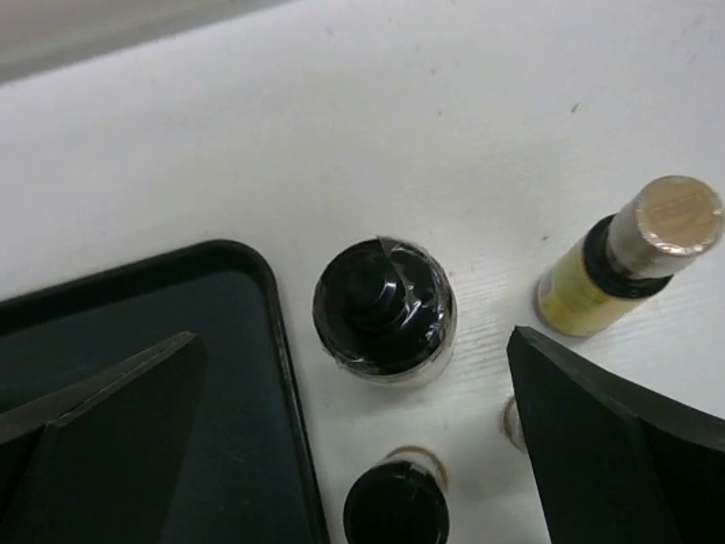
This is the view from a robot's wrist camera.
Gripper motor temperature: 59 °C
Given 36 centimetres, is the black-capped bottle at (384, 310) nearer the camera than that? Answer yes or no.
yes

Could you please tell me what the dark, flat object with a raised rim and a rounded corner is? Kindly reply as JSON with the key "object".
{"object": "tray"}

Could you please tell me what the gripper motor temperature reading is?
59 °C

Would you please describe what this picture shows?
A gripper's two dark fingers reach over a white surface holding a black tray and several small bottle-like containers, one of them yellowish with a silvery top.

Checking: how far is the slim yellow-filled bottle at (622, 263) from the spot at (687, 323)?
Straight line: 14 centimetres.

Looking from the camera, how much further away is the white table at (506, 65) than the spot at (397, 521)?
The white table at (506, 65) sits 16 centimetres further back.

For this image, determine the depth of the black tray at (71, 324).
The camera is 36 centimetres from the black tray at (71, 324).

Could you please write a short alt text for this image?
Small bottles beside a black tray on a white surface, seen from above between gripper fingers.

